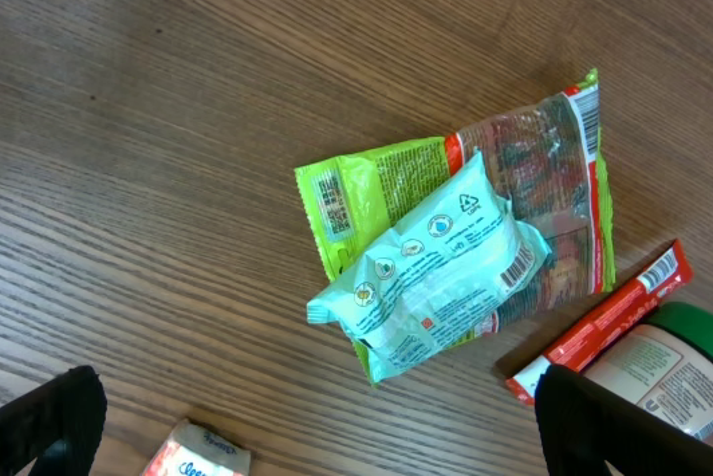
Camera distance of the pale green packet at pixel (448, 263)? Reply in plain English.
Approximately 8.9 inches.
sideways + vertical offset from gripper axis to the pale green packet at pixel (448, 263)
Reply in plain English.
The alignment correction needed for the pale green packet at pixel (448, 263) in the end effector's frame is 2.6 inches right and 1.6 inches down.
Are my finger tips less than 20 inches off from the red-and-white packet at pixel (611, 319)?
yes
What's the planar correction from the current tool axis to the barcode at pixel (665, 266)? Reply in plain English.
In the gripper's own frame, pointing the fingers straight at the barcode at pixel (665, 266) calls for a shift of 9.2 inches right and 3.0 inches down.
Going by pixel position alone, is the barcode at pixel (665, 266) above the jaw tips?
Yes.
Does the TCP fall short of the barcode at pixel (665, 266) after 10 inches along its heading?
no
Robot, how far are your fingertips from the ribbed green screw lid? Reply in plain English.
The fingertips are 11.7 inches from the ribbed green screw lid.
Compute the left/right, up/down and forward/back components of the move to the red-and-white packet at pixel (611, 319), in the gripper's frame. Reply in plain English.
In the end effector's own frame, reaching the red-and-white packet at pixel (611, 319) takes a move of 7.7 inches right, 4.2 inches down and 6.5 inches forward.
